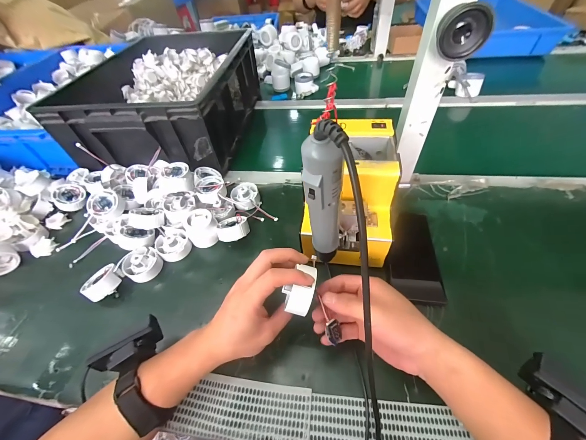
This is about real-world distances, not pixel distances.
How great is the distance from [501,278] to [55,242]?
0.760 metres

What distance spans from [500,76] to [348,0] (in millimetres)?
701

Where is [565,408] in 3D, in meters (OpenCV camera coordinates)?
(0.228, 0.157, 0.212)

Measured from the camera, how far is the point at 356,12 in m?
1.135

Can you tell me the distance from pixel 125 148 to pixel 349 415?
0.637 metres

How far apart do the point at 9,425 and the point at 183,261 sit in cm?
54.0

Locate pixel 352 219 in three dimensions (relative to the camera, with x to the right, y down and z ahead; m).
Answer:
(0.081, -0.001, 0.343)

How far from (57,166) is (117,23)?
1.258m

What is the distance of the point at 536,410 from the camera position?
21.7 cm

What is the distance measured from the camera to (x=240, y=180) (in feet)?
1.799

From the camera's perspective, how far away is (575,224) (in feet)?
1.349

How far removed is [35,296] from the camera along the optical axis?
16.35 inches

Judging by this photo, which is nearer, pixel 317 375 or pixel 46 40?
pixel 317 375

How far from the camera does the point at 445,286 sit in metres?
0.360

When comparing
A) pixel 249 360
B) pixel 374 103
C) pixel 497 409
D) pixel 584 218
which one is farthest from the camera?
pixel 374 103

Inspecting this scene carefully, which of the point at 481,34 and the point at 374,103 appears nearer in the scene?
the point at 481,34

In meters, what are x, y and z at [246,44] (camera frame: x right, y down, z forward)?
(-0.124, -0.465, 0.672)

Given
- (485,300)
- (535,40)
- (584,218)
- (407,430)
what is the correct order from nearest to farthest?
(407,430) < (485,300) < (584,218) < (535,40)

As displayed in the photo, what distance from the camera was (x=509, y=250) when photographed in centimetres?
39.6

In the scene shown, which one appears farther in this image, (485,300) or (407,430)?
(485,300)

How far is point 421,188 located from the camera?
476 millimetres

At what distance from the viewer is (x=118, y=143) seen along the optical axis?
0.545 meters

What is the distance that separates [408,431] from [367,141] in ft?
1.178
